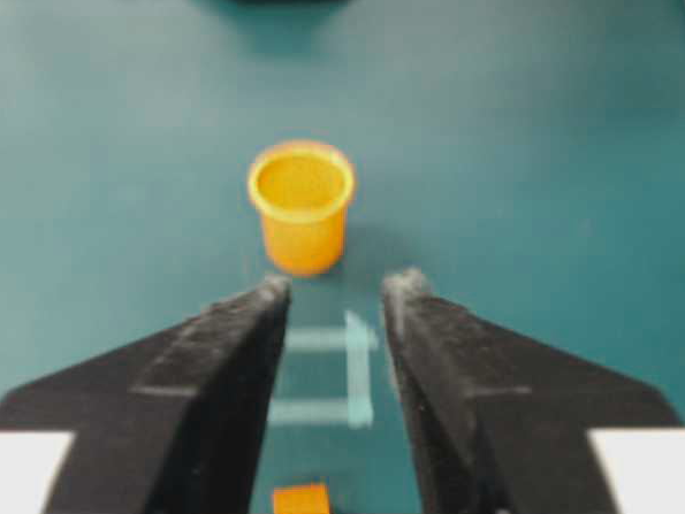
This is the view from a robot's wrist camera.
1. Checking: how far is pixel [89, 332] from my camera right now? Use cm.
42.6 centimetres
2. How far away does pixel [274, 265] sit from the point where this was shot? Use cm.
46.4 centimetres
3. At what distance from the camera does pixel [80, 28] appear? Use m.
0.630 metres
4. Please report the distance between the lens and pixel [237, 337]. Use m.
0.113 metres
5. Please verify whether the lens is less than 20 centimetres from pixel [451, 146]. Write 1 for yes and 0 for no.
0
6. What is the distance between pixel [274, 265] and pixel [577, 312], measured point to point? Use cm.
18.6 centimetres
